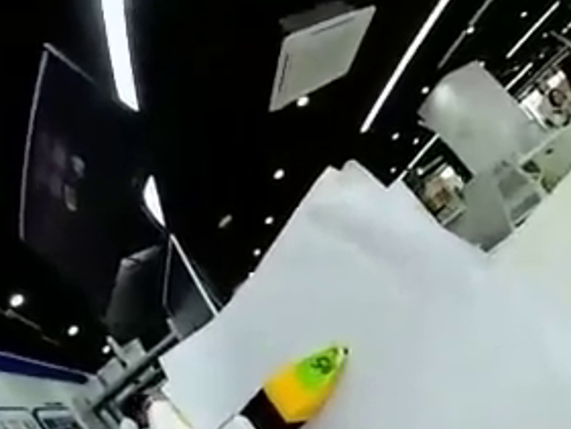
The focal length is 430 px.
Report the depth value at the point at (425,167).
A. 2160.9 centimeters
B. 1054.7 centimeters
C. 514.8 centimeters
C
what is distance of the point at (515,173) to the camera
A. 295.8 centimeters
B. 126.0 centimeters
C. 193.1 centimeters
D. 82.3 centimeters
A
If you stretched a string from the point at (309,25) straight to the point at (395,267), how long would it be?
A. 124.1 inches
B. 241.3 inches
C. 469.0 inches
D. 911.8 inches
A
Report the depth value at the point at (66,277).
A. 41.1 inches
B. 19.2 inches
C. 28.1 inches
A
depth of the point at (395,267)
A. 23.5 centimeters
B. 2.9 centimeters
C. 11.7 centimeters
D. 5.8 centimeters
A
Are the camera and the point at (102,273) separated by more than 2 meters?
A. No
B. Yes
A
